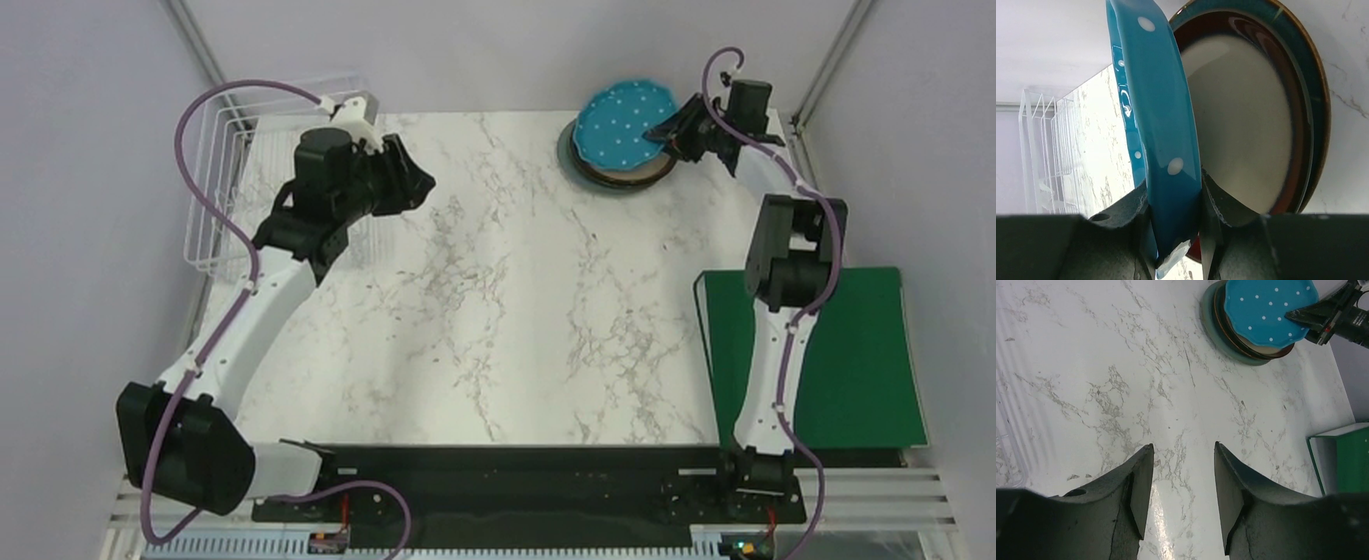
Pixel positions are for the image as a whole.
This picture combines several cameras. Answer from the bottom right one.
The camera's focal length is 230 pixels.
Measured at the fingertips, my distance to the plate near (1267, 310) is 17.6 inches.
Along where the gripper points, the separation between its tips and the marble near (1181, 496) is 2.8 inches.
